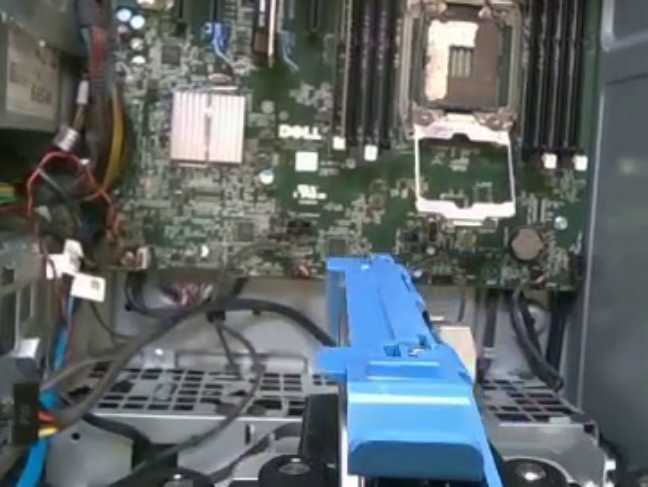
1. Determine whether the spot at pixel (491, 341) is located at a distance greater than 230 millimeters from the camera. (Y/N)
Y
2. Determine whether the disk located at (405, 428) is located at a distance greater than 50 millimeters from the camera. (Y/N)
Y
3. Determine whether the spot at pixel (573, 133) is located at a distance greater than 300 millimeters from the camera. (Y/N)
Y
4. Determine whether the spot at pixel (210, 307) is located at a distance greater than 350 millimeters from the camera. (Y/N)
Y
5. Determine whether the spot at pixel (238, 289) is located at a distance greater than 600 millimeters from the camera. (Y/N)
N
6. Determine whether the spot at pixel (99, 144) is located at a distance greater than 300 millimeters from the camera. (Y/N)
Y
